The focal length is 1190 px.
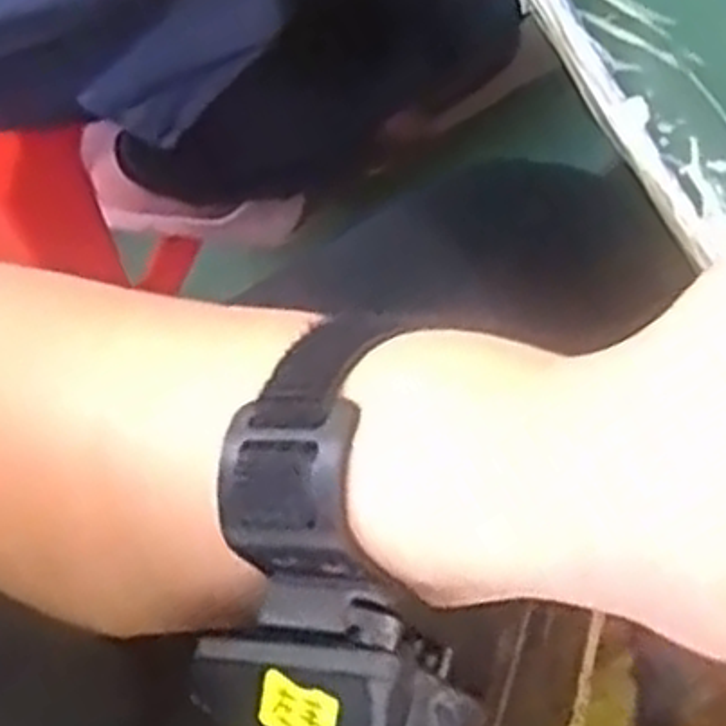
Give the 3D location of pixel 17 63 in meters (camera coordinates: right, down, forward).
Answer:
(-0.185, -0.160, 0.630)

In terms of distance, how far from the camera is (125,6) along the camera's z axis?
0.61m

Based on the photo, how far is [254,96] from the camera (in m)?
0.73

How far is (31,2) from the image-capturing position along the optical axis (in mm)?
595

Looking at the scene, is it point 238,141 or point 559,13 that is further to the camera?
point 238,141

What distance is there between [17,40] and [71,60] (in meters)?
0.03

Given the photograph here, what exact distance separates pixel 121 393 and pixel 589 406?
0.13m

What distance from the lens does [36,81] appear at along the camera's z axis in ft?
2.12

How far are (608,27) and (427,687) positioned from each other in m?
0.28

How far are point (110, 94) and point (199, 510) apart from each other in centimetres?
42.3

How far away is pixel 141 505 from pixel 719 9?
292 mm

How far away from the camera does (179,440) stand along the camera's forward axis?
11.58 inches

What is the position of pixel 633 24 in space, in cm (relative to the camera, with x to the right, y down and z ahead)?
(10.3, -12.8, 44.1)

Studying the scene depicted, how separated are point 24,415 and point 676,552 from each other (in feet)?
0.55

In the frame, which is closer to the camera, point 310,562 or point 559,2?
point 310,562

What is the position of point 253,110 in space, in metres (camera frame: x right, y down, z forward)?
(-0.070, -0.160, 0.746)

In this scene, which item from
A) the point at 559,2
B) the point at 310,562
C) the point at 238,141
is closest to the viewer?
the point at 310,562

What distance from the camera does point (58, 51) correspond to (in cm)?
62.5

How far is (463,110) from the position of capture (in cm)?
127.5

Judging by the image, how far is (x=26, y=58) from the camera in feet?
2.05

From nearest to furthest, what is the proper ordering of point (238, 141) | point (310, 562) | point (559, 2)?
1. point (310, 562)
2. point (559, 2)
3. point (238, 141)

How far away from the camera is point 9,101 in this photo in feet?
2.19
